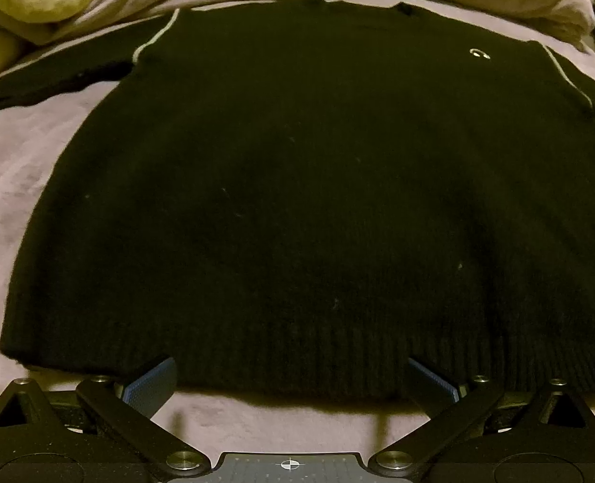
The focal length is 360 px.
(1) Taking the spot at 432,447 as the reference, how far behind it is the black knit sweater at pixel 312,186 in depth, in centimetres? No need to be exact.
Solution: 16 cm
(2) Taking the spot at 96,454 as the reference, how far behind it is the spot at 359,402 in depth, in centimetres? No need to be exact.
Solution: 11 cm
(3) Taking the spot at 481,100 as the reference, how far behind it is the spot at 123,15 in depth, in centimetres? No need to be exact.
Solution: 22 cm
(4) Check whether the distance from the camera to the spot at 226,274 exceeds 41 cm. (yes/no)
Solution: no
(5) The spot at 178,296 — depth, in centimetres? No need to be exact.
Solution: 18 cm
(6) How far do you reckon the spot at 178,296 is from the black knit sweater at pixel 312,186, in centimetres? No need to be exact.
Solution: 10 cm
